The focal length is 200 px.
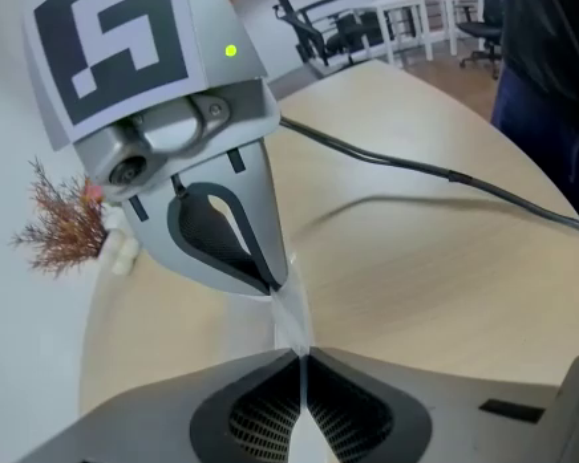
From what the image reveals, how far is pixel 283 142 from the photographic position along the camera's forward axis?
0.319 m

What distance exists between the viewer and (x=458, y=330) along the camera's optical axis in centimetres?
9.8

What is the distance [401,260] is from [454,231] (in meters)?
0.051

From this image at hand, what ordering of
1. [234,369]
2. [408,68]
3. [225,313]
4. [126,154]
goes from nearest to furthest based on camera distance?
[234,369] → [126,154] → [225,313] → [408,68]

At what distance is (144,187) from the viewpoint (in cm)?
11.2

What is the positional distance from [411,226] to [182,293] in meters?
0.290

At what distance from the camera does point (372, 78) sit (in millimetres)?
308

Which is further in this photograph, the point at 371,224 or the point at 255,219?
the point at 371,224

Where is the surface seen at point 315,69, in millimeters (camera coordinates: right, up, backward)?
(392, 2771, -2921)

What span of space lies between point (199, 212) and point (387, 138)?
0.219 m

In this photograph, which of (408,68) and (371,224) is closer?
(371,224)

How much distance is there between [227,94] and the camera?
10.3cm

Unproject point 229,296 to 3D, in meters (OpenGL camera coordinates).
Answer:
(-0.068, -0.072, -0.214)

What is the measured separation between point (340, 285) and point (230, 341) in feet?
0.410

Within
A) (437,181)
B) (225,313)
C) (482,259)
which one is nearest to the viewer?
(482,259)

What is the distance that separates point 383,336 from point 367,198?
0.415 ft

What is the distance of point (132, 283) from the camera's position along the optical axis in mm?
372

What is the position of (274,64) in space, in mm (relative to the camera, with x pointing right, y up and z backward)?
(-336, 3175, -3241)

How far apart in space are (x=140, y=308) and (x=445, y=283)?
44.0 centimetres

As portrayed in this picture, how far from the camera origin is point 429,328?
110 millimetres

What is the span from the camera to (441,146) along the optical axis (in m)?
0.174

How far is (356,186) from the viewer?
20.2cm
